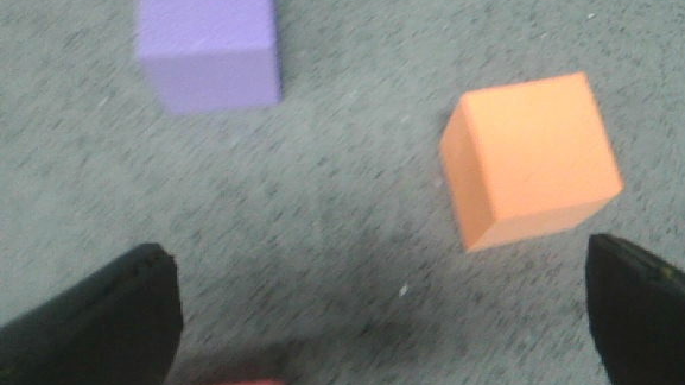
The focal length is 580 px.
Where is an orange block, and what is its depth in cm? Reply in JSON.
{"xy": [526, 151], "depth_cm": 25.5}
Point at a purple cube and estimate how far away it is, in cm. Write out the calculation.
Pixel: (207, 30)
Endpoints: (136, 32), (275, 23)
Size in pixels = √((275 - 136)² + (32 - 23)²) = 139 px
Real size ≈ 6.2 cm
Depth = focal length · real size / size in pixels = 580 · 6.2 / 139 = 25.9 cm
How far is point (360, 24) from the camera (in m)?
0.35
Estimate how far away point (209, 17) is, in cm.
26.9
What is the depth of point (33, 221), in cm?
28.7
